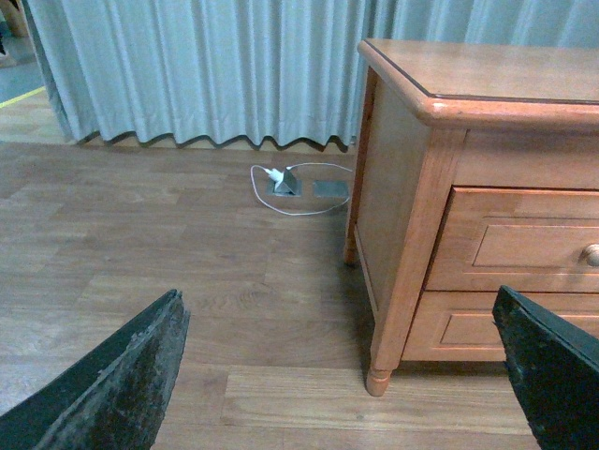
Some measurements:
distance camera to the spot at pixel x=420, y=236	437 millimeters
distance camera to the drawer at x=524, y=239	441 millimeters
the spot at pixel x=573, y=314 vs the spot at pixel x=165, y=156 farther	the spot at pixel x=165, y=156
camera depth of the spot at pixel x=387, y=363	589 millimeters
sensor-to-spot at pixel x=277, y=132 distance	1564 millimeters
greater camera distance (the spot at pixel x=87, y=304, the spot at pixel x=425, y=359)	the spot at pixel x=87, y=304
